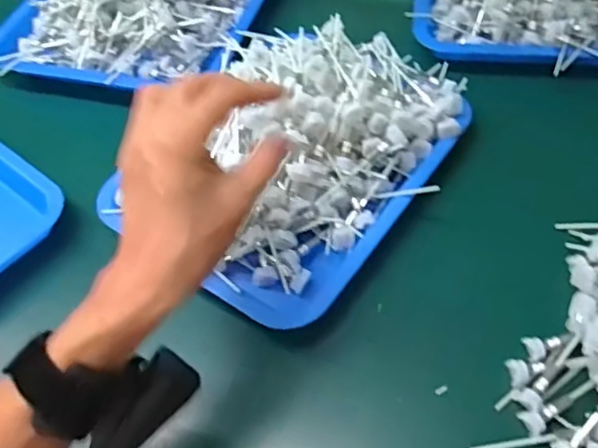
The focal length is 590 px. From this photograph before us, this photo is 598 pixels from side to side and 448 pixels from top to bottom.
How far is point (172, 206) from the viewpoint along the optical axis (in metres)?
0.302

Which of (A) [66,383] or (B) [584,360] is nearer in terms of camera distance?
(A) [66,383]

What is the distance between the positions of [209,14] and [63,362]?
1.532ft

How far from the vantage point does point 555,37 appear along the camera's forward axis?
1.811 feet

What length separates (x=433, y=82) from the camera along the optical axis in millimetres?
517

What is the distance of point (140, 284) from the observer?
0.991 feet

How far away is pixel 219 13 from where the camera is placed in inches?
25.93

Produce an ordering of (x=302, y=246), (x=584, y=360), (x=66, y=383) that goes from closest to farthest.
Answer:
1. (x=66, y=383)
2. (x=584, y=360)
3. (x=302, y=246)

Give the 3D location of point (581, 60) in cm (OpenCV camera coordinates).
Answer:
(27.5, -15.9, 54.6)

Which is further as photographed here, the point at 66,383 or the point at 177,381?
the point at 177,381

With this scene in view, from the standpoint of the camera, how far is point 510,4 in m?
0.569

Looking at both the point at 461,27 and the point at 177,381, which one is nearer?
the point at 177,381

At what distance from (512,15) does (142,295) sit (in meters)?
0.462

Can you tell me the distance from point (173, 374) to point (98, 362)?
0.055 meters

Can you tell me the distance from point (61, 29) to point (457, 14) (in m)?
0.417

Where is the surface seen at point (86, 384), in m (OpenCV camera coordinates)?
(-0.103, 0.079, 0.302)

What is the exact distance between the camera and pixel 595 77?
0.537 meters

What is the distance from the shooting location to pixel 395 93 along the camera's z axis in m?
0.496

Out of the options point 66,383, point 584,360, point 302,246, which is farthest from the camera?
point 302,246

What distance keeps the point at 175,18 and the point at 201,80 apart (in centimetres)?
32.0

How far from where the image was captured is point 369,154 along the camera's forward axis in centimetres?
47.3

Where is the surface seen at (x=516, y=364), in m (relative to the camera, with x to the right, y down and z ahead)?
(0.150, 0.096, 0.392)

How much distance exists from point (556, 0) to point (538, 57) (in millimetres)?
68
